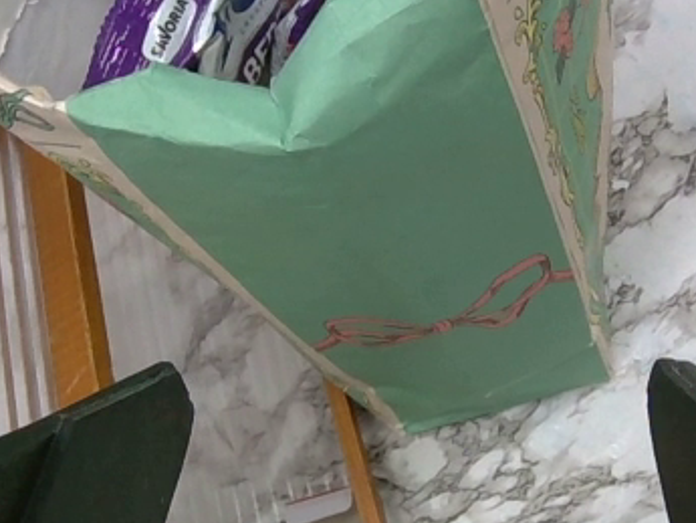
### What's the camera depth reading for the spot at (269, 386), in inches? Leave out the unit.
17.1

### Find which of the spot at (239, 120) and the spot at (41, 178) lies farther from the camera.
spot at (41, 178)

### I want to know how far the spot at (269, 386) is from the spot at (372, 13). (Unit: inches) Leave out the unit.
11.4

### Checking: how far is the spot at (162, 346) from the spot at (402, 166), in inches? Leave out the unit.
11.8

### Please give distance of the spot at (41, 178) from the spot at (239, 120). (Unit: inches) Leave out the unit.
6.2

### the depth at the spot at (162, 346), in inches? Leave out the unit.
18.4

